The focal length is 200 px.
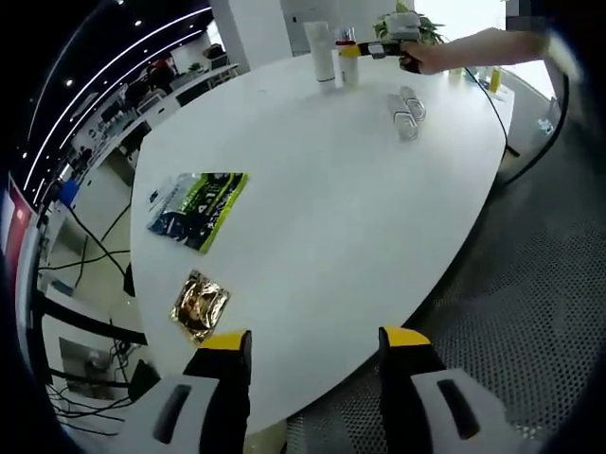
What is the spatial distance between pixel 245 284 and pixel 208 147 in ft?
0.984

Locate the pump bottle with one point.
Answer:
[347,62]

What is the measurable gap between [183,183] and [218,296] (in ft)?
0.716

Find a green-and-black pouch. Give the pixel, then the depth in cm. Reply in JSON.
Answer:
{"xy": [197, 208], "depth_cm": 23.1}

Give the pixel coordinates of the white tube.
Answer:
(320, 49)

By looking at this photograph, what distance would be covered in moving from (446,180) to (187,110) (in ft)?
3.044

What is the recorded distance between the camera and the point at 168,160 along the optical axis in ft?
1.139

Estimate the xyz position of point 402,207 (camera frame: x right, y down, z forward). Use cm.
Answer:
(9.1, -3.2, 18.5)

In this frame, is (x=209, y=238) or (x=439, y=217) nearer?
(x=439, y=217)

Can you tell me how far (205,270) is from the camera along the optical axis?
0.608 ft

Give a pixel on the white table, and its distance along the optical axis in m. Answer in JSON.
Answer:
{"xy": [321, 199], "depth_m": 0.205}

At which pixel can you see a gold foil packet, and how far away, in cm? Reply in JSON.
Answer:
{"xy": [198, 305], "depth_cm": 16.6}

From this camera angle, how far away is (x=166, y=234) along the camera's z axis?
0.222m

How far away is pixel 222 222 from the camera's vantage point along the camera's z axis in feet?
0.699

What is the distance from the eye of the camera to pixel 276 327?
0.149 metres

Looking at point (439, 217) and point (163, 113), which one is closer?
point (439, 217)

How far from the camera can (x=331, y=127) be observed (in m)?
0.276

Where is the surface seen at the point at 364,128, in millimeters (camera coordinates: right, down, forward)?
(79, -171, 265)

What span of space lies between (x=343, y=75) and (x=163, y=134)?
2.037 ft

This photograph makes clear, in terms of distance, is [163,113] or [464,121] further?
[163,113]

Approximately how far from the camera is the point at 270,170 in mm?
243

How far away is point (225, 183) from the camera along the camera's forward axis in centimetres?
24.3
